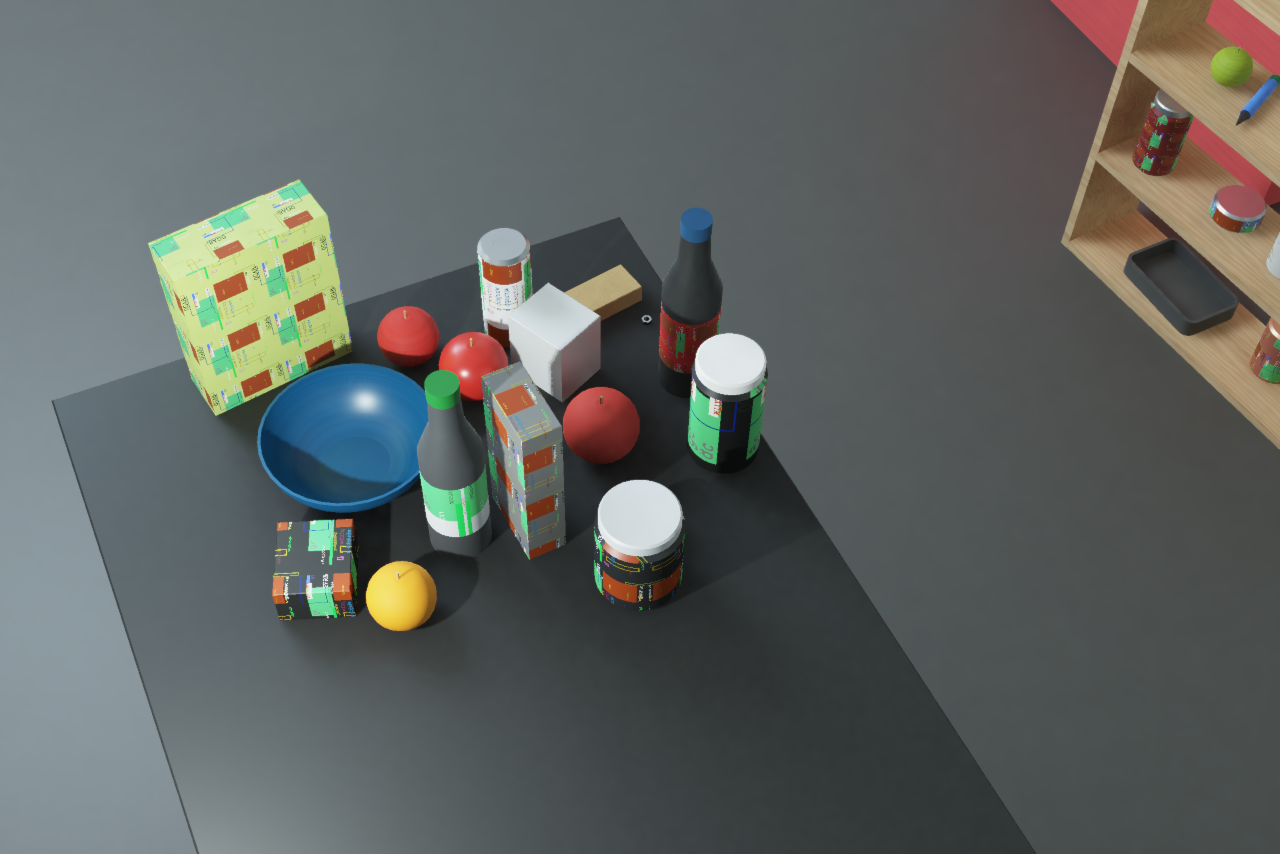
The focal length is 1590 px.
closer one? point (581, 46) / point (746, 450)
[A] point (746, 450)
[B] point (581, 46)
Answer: A
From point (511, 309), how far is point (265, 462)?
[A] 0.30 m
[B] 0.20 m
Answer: A
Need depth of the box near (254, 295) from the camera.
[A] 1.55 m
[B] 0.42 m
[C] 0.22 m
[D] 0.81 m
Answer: A
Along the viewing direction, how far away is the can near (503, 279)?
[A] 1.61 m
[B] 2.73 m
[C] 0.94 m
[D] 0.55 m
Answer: A
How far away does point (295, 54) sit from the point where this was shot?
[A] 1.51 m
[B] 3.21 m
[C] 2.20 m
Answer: B
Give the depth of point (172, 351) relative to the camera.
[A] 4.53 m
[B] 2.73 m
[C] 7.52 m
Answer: B
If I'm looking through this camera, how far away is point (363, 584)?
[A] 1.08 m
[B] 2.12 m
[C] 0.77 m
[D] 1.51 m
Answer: D
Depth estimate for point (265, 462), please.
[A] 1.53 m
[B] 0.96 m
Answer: A
